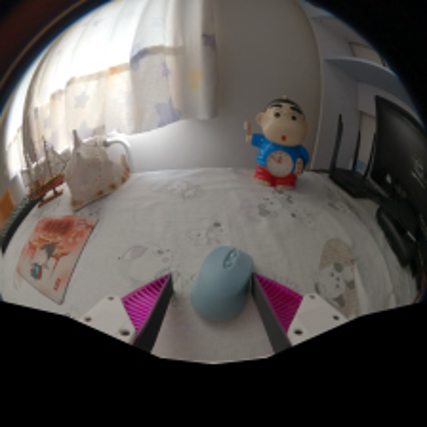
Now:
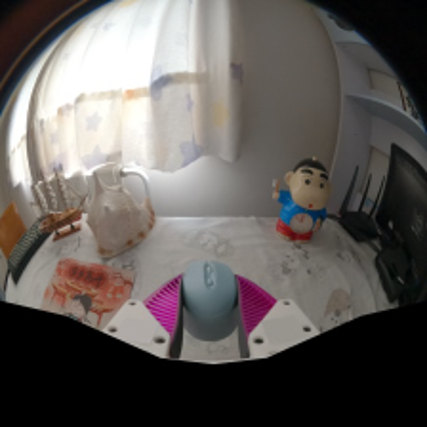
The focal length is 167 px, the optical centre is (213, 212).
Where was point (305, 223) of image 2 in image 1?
[285, 165]
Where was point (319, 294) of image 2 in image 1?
[309, 240]
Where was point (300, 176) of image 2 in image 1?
[270, 112]
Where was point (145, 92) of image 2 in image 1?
[126, 67]
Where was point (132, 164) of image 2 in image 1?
[114, 133]
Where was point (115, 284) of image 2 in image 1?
[78, 230]
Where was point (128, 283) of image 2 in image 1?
[89, 227]
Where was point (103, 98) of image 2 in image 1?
[91, 79]
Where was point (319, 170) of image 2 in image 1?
[289, 104]
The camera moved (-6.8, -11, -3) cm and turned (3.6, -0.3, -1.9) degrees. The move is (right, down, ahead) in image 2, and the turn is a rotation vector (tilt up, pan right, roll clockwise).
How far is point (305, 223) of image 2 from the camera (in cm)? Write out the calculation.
Same point in image 1: (285, 165)
Lens distortion: too large to triangulate
Depth by eye ≈ 37.9 cm
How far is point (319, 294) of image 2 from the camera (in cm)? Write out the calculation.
Same point in image 1: (309, 240)
Lens distortion: too large to triangulate
Depth by eye ≈ 27.6 cm
